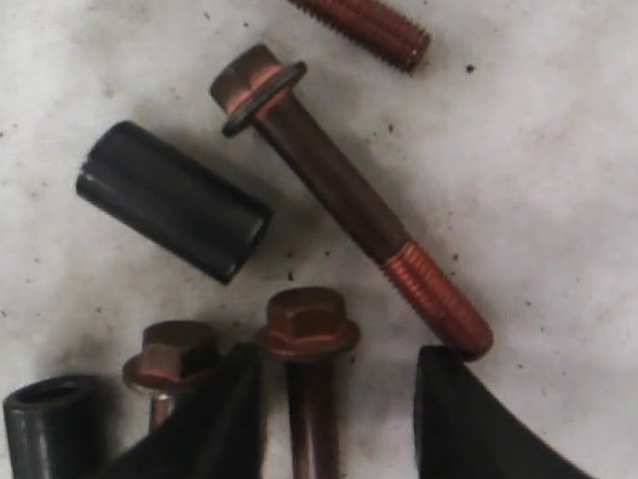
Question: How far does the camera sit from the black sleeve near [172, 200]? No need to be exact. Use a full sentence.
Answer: In camera coordinates, the black sleeve near [172, 200] has a depth of 0.11m.

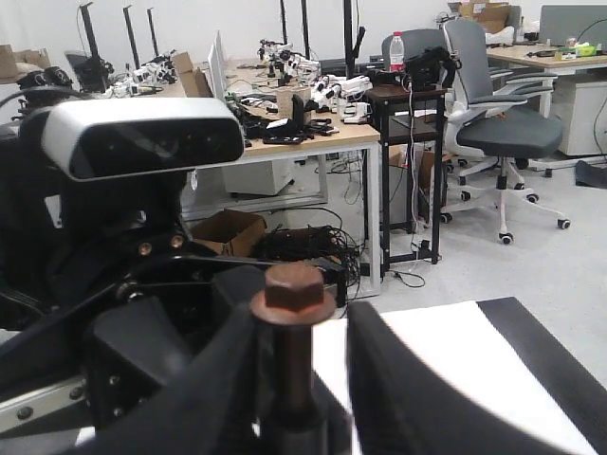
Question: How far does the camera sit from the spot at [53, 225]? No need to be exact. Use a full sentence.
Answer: In camera coordinates, the spot at [53, 225] has a depth of 0.21m.

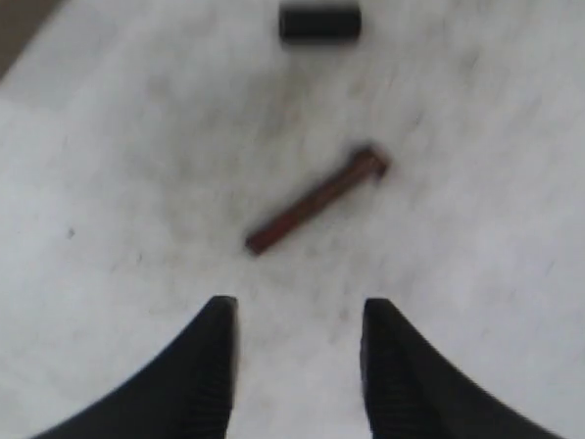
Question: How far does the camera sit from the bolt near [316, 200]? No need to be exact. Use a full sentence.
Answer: In camera coordinates, the bolt near [316, 200] has a depth of 0.24m.

